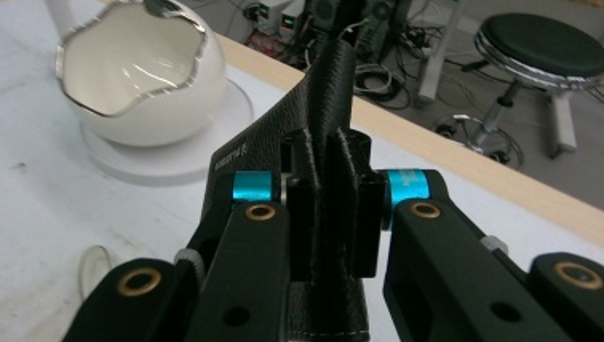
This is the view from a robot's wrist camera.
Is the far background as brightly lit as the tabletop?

No, the tabletop is bright while the floor area behind it is darker.

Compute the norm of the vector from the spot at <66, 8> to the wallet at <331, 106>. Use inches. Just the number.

13.9

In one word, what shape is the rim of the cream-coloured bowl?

Wavy

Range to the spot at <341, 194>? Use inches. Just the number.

4.1

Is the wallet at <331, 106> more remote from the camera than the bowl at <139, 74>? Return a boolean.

False

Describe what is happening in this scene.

A black two-fingered gripper is holding a dark, leather-like item above a white tabletop. A cream-coloured bowl with a wavy, silvery rim sits on the left. Beyond the table edge there is a round black stool and a tangle of cables and equipment on the floor.

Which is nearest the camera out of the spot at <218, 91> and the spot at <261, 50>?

spot at <218, 91>

